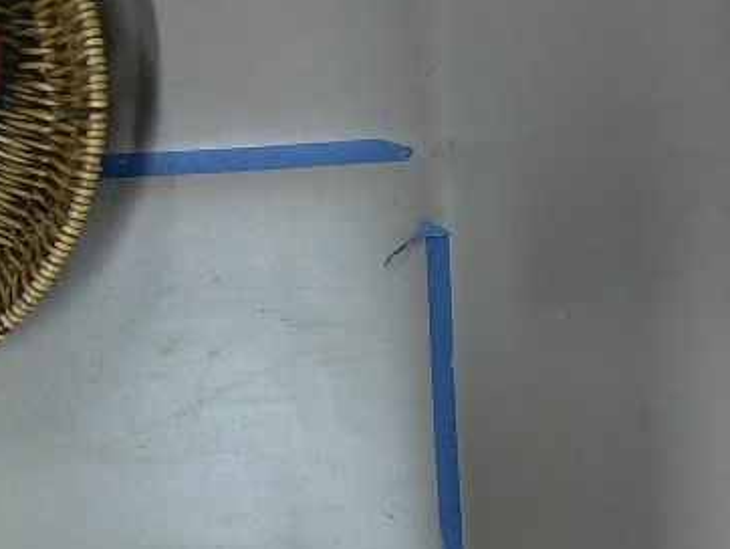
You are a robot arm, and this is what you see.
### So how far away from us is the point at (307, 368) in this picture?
405 mm

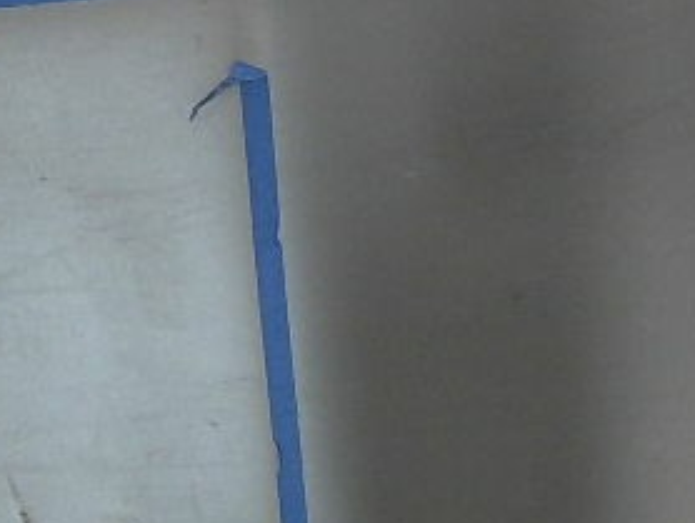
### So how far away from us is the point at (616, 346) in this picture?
417 mm

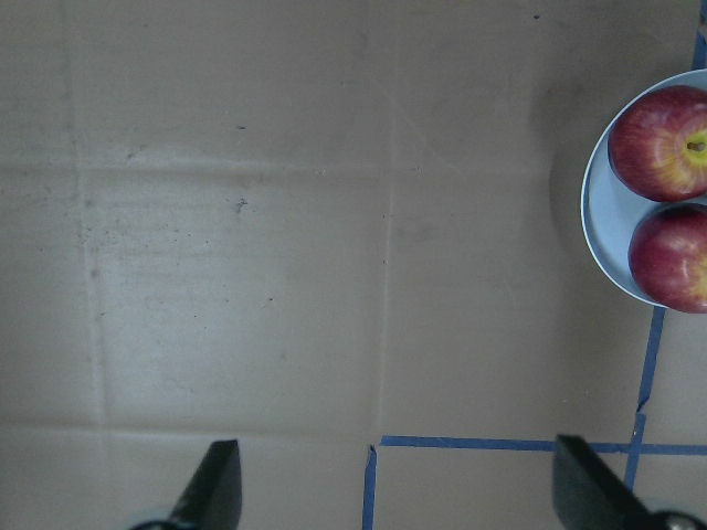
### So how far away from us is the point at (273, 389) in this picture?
449 mm

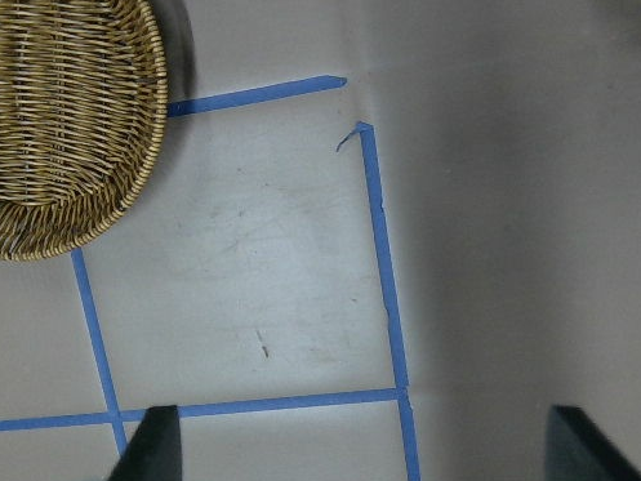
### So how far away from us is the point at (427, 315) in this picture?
441 mm

